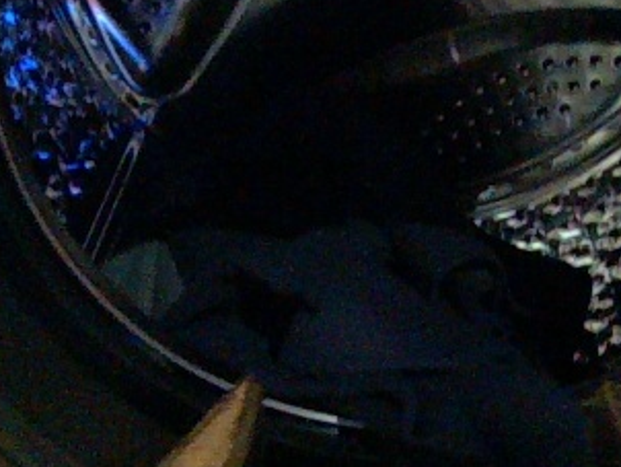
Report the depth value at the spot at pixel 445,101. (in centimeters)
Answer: 66.8
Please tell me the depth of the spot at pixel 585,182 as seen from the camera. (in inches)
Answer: 26.4
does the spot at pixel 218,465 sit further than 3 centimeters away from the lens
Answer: Yes
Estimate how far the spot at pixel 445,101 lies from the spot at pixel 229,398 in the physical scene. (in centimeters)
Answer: 60.2
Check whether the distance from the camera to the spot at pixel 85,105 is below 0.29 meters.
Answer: No
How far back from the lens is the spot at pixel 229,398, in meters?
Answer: 0.092
